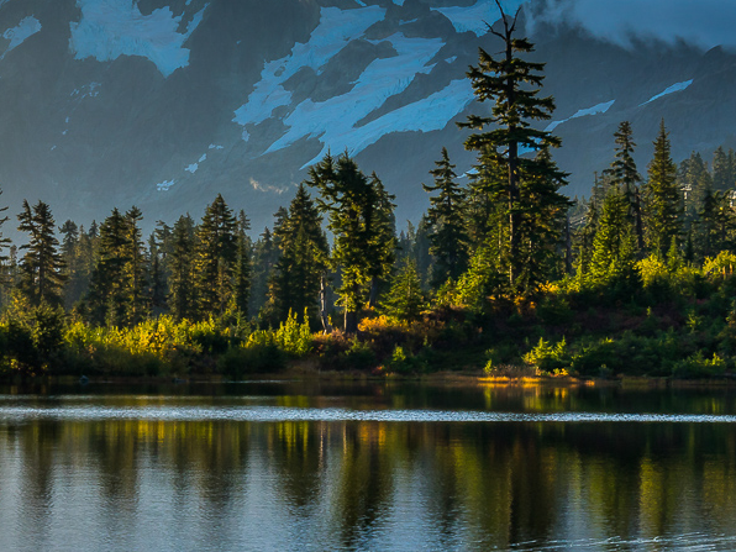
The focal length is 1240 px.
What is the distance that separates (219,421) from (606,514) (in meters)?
27.4

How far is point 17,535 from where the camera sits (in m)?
22.9

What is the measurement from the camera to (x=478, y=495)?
99.3 ft

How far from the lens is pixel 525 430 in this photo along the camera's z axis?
1944 inches

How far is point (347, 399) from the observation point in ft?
223

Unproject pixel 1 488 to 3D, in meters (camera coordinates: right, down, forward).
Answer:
(-9.05, 5.29, 29.44)

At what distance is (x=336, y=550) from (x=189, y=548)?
8.76 ft

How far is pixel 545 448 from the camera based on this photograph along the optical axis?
42.0m

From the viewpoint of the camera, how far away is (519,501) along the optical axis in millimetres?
29359

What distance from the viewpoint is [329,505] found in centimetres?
2832

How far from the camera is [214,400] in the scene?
2618 inches

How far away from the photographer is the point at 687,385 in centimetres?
8143

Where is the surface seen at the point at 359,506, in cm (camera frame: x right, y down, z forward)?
(-27, 521, 2818)

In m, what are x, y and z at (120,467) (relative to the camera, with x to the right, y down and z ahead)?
(-7.08, 5.49, 34.60)
